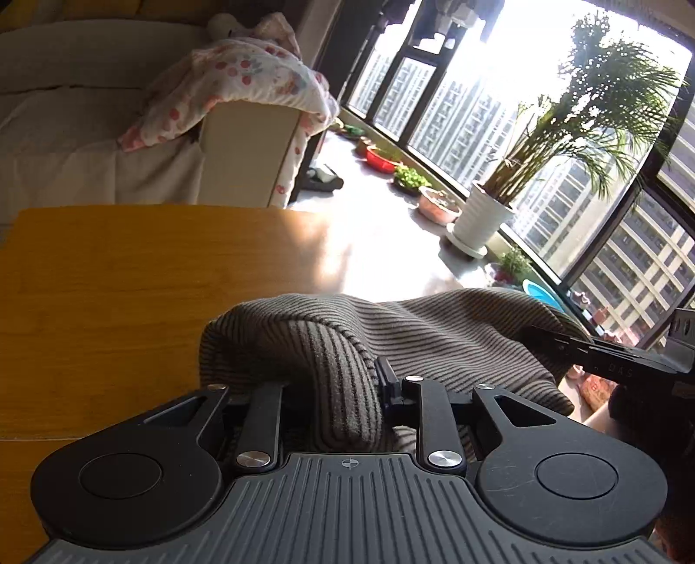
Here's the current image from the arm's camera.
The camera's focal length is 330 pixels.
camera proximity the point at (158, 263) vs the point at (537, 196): the point at (158, 263)
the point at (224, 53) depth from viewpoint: 0.54m
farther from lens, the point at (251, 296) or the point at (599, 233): the point at (599, 233)
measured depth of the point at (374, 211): 1.97m
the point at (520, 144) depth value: 1.66m
